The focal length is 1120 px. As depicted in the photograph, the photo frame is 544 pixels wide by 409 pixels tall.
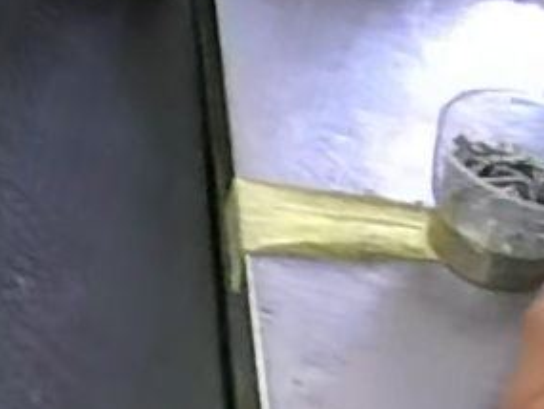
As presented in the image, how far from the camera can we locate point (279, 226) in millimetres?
417

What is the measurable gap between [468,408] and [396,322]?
3.8 centimetres

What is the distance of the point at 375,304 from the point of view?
0.404 m

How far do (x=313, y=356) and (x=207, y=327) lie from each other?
5.8 centimetres

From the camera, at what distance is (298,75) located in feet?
1.613

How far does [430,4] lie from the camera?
20.99 inches

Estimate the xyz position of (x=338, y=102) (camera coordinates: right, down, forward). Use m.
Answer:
(0.027, -0.043, 0.477)

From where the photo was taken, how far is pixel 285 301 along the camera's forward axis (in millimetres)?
394

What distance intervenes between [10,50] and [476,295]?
243mm

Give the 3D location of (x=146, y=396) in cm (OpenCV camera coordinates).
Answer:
(-4.5, 6.8, 40.2)

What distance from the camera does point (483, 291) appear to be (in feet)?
1.368

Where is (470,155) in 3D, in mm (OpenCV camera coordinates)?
(71, -18, 424)

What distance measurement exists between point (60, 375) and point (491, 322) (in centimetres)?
15.3

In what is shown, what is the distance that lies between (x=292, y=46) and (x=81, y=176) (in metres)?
0.115

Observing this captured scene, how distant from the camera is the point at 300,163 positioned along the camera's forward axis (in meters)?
0.447

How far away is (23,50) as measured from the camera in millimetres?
520

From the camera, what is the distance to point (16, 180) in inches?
18.04
